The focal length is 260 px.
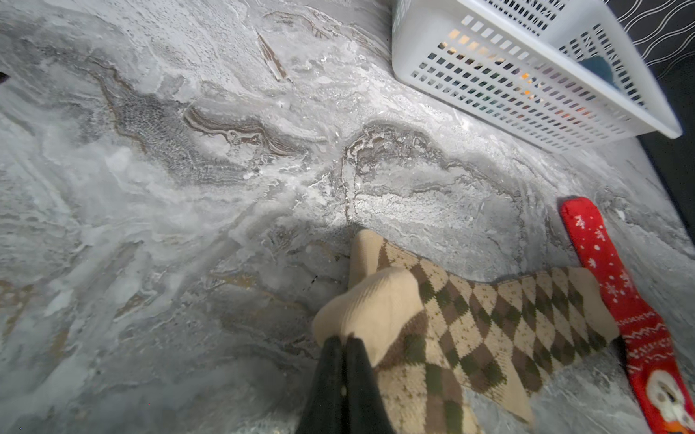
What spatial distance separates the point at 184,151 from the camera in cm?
17.1

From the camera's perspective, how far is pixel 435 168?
264 millimetres

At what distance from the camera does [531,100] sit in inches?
10.62

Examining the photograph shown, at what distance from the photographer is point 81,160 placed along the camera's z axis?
0.480 feet

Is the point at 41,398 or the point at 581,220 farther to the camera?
the point at 581,220

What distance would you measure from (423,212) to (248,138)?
6.13 inches

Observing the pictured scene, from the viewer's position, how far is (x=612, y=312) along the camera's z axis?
0.940ft

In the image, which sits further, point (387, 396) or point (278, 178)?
point (278, 178)

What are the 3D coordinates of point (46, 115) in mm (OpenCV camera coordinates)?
(-170, -53, 146)

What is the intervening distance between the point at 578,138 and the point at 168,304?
43.6 centimetres

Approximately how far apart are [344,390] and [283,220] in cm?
12.1

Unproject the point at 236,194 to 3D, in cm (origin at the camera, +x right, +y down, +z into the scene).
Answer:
(-7.4, -1.4, 17.5)

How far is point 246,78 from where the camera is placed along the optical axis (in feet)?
0.690

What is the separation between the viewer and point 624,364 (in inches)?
10.93

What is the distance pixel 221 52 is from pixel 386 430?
25.0 centimetres

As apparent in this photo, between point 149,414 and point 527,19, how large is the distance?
23.51 inches

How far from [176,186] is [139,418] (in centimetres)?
11.1

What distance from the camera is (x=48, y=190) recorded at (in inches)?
5.37

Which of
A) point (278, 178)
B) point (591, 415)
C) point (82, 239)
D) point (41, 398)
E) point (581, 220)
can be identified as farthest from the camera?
point (581, 220)

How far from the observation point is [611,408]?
24.6cm

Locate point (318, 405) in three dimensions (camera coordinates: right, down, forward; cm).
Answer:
(-0.7, 4.3, 6.6)

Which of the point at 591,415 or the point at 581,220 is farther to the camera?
the point at 581,220

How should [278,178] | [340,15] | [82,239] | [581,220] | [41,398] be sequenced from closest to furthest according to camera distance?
[41,398] → [82,239] → [278,178] → [340,15] → [581,220]
